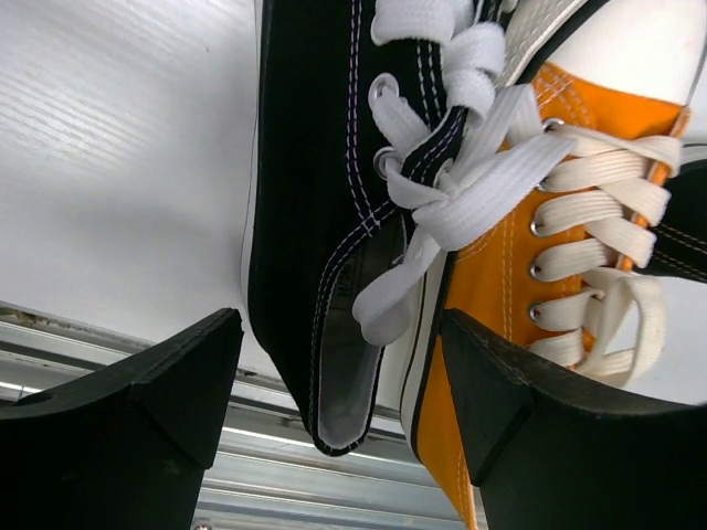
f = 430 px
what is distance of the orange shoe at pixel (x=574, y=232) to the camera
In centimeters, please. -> 15.7 cm
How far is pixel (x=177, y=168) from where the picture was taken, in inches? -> 6.5 in
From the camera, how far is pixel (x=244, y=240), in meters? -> 0.184 m
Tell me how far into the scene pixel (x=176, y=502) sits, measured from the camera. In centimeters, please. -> 9.8 cm
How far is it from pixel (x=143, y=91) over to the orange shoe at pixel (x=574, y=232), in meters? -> 0.164 m
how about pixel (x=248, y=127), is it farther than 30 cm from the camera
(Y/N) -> N
